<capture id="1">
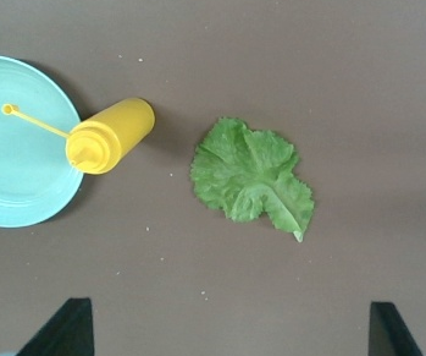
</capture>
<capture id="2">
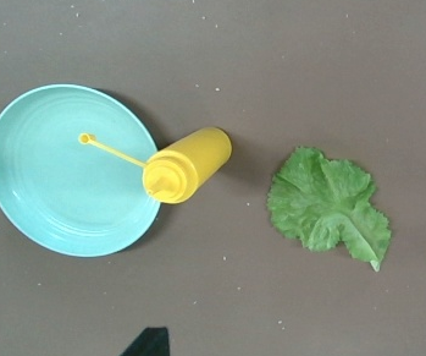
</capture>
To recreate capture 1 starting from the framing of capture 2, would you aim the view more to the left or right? right
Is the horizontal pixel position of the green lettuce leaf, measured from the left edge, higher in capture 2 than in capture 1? yes
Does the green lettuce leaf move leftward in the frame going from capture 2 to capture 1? yes
